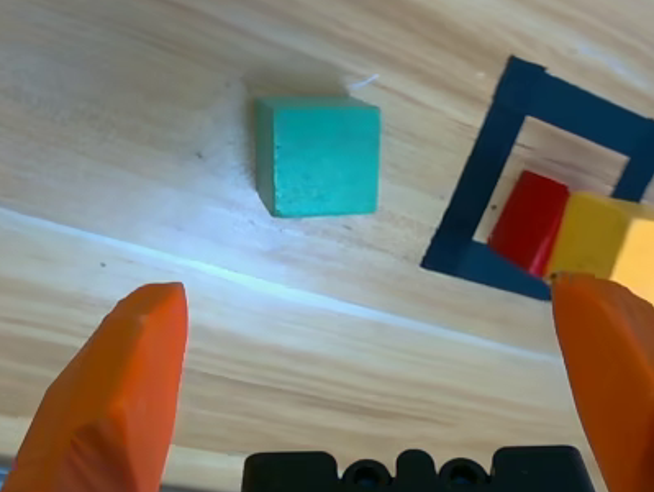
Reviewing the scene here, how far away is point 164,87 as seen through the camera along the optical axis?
25.3cm

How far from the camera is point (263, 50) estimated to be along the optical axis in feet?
0.847

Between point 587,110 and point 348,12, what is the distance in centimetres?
12.4

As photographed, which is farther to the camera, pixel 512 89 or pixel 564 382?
pixel 564 382

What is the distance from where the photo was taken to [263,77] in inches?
10.29

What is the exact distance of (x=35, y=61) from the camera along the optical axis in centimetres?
23.9

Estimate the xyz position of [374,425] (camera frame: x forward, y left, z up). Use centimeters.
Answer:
(33.0, -2.4, -9.3)

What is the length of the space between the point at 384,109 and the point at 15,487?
225 mm

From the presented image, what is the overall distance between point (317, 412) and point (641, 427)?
232mm

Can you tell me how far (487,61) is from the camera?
11.13 inches

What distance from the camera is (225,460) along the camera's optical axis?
12.37 inches

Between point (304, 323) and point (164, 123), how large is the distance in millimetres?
109

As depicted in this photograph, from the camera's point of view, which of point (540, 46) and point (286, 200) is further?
point (540, 46)

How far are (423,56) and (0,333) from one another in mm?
212

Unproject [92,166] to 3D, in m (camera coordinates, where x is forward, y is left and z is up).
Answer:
(0.256, 0.093, 0.031)

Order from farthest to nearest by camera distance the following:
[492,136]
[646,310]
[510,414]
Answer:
[510,414], [492,136], [646,310]

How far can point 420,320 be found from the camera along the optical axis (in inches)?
12.45

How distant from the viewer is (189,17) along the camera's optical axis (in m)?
0.248

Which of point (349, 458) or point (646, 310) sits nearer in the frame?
point (646, 310)

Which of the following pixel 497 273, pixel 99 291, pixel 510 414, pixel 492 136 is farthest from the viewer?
pixel 510 414

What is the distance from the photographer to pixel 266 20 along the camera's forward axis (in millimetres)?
255

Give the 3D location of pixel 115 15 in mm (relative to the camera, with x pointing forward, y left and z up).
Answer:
(241, 78, 85)

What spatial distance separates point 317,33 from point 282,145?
0.195ft
